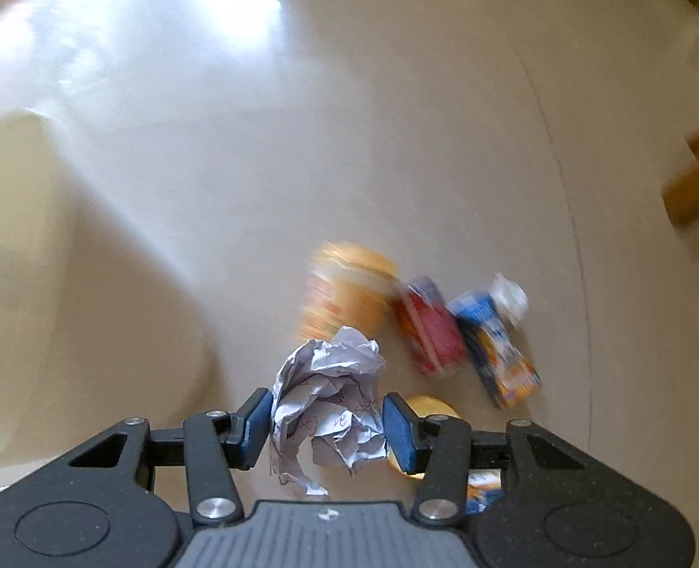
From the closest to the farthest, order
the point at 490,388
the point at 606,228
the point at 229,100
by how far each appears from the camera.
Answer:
the point at 490,388 < the point at 606,228 < the point at 229,100

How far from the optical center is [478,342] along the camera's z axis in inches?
13.60

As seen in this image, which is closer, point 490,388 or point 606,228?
point 490,388

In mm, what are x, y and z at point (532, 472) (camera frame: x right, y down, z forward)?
(38, 38, 63)

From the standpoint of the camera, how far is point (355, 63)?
1.612ft

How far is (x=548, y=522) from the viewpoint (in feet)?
0.152

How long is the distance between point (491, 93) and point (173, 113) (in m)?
0.473

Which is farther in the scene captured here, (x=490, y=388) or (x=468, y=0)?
(x=468, y=0)

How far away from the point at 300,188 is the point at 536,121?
13.75 inches

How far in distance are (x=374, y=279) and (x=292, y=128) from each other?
10.13 inches

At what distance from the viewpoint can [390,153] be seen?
0.445 m

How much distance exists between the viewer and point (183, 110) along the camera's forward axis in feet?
1.588

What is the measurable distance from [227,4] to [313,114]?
0.391 metres

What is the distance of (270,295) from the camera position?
401mm

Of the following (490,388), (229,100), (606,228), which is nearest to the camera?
(490,388)

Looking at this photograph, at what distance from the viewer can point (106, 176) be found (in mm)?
467

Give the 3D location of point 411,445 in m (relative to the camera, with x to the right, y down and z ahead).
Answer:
(0.017, 0.043, 0.095)

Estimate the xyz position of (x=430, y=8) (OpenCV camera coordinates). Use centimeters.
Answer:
(15.2, -49.9, 53.1)

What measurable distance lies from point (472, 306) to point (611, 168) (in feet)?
1.139

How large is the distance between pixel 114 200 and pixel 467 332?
0.493 meters

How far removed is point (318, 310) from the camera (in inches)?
12.86

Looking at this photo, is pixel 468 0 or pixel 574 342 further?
pixel 468 0

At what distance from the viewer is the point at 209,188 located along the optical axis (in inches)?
17.46
